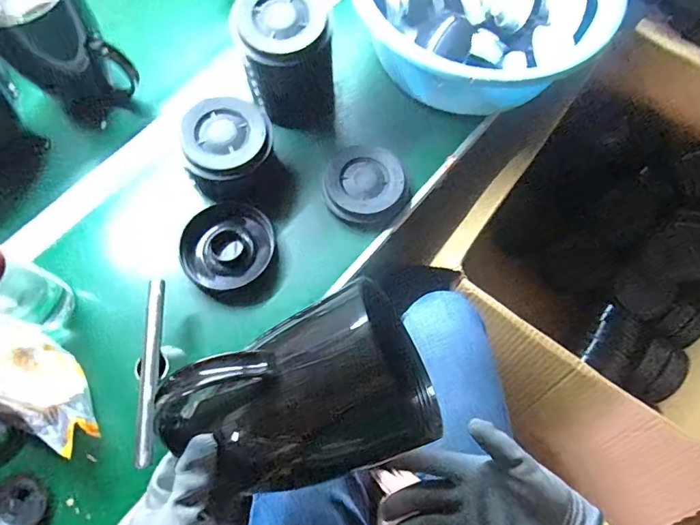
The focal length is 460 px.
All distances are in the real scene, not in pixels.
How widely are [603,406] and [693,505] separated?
0.170m

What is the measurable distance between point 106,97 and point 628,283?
1.015 meters

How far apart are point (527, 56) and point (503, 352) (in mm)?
421

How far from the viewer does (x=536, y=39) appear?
0.652 meters

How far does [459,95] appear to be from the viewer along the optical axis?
2.010ft

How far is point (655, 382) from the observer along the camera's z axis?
0.841m

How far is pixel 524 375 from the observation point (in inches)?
24.80

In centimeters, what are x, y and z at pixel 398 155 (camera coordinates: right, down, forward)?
(7.7, -17.0, 72.4)

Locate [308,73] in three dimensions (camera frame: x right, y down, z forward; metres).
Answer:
(-0.058, -0.264, 0.641)

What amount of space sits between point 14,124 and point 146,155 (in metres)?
0.175

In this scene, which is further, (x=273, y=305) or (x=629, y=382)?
(x=629, y=382)

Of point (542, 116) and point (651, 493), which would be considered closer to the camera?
point (651, 493)

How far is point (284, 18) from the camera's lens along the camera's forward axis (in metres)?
0.553

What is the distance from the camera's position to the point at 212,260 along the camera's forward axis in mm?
599

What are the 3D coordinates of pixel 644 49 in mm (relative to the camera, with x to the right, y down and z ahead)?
(551, -399, 855)

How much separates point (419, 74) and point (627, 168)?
0.557m

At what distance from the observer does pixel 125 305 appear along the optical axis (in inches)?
25.15

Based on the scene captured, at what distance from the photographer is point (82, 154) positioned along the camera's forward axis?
0.697m

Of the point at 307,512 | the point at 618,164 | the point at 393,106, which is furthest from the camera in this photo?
the point at 618,164

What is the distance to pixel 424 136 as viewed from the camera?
71.6 cm

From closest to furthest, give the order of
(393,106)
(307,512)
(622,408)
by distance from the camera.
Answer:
(307,512)
(622,408)
(393,106)

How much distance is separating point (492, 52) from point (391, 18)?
0.499 ft
